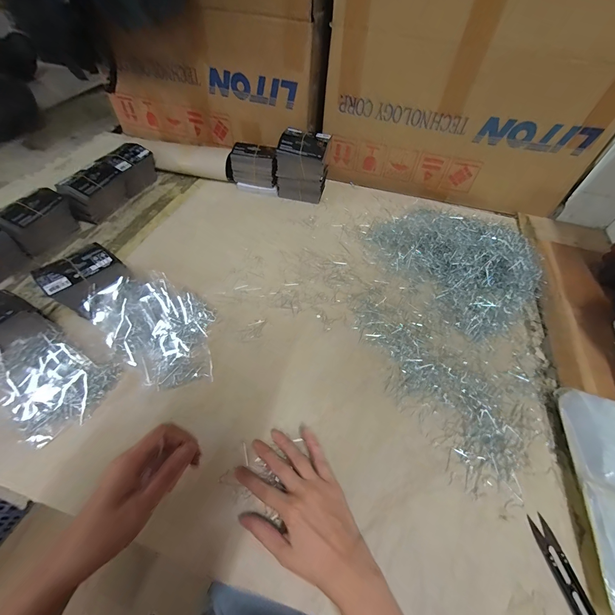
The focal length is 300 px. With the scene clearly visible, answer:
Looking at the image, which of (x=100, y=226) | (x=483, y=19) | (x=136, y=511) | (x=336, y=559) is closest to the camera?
(x=136, y=511)

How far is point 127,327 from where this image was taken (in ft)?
1.43

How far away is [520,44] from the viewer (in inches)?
19.58

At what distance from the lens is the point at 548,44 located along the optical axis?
0.49 metres

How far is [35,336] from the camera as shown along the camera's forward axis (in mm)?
404

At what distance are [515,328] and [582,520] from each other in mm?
272

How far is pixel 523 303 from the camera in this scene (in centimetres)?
54.4

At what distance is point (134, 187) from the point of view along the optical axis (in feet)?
2.17

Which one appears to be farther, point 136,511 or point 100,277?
point 100,277

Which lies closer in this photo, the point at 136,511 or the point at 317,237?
the point at 136,511

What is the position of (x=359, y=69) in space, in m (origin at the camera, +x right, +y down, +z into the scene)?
(0.104, -0.473, 0.592)

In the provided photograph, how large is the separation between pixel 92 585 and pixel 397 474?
0.88m

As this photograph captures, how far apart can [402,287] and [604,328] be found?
355 millimetres

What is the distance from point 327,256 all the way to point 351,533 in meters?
0.44

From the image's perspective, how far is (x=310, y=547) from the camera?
0.28 metres

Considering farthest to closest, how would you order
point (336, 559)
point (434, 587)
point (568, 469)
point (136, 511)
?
point (568, 469) > point (434, 587) > point (336, 559) > point (136, 511)

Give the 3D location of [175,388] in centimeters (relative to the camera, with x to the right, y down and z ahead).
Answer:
(-18.2, 11.1, 40.9)

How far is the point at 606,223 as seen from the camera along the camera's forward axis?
0.69 meters

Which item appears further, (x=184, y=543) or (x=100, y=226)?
(x=100, y=226)

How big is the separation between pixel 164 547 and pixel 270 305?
1.094ft

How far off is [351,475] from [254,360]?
7.86 inches

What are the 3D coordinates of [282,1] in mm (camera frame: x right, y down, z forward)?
(-46, -560, 543)

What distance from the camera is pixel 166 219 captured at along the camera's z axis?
0.64m
